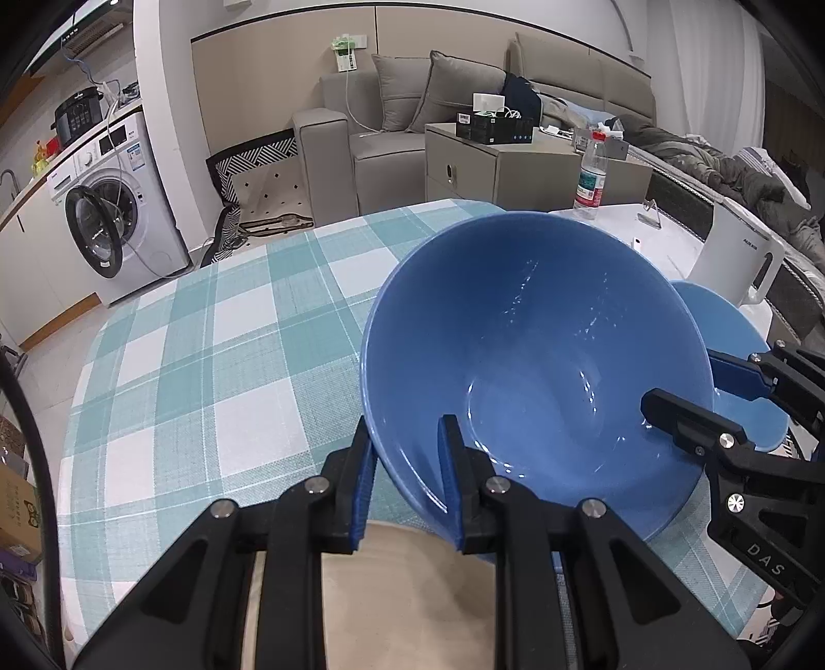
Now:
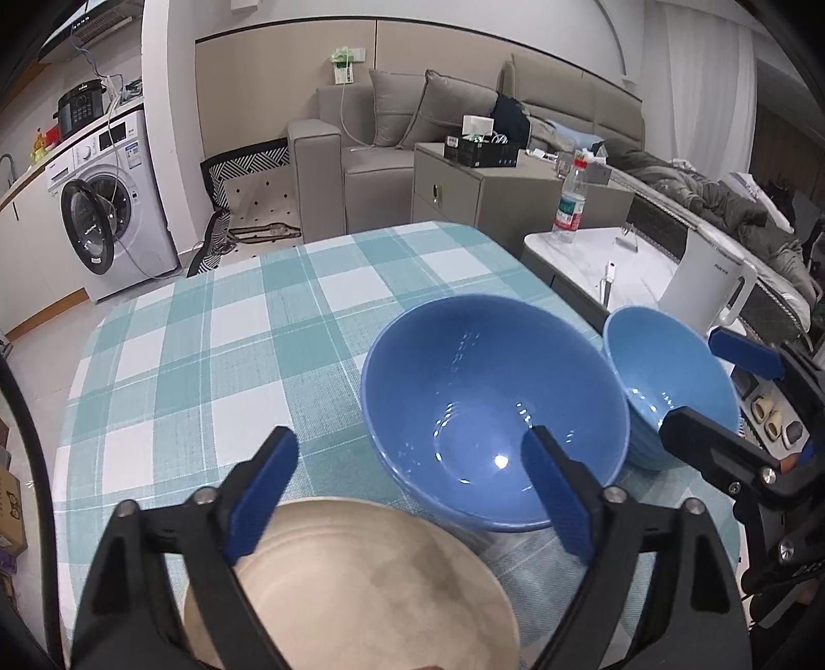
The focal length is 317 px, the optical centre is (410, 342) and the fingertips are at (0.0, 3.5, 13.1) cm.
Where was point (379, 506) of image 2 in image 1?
[392, 526]
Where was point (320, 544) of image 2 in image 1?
[335, 569]
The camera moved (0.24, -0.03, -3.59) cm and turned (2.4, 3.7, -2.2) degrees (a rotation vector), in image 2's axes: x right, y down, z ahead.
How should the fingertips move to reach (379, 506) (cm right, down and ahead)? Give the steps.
Same point in image 1: (392, 526)
Lens distortion: too large to triangulate
Estimated depth: about 16.5 cm
Right of the camera: about -1.8 cm
Down from the camera: about 9.5 cm
From the fingertips = (right, down, depth) - fingertips = (-1.8, 9.5, 16.5) - (0.0, 3.5, 13.1) = (-1.8, 6.0, 3.4) cm
Between the fingers? no
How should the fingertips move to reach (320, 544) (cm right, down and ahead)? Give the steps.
Same point in image 1: (335, 569)
Lens distortion: too large to triangulate
Estimated depth: about 16.7 cm
Right of the camera: about -5.8 cm
Down from the camera: about 12.9 cm
From the fingertips = (right, down, depth) - fingertips = (-5.8, 12.9, 16.7) - (0.0, 3.5, 13.1) = (-5.8, 9.4, 3.6) cm
Between the fingers? no
